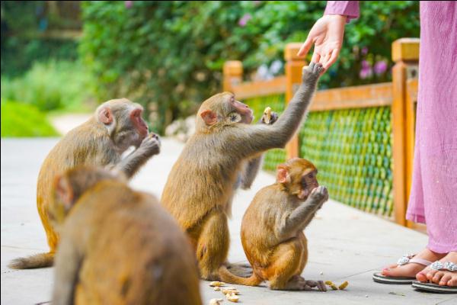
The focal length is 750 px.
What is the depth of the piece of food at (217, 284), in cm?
400.8
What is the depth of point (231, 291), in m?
3.819
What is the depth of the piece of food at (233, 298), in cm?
365.4
